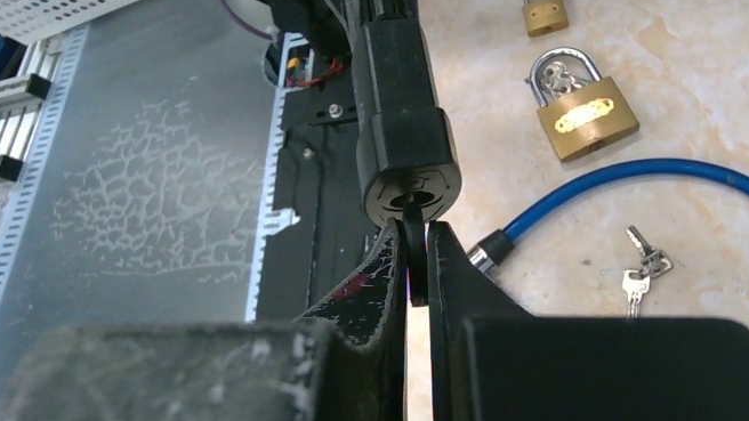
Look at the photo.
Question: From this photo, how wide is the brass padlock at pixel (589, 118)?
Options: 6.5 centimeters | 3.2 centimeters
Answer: 6.5 centimeters

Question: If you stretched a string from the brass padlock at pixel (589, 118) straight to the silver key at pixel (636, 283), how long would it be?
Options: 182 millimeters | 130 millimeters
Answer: 130 millimeters

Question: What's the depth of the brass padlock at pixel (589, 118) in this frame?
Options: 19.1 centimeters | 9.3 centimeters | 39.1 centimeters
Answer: 39.1 centimeters

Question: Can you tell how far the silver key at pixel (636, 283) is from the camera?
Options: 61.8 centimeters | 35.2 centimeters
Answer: 35.2 centimeters

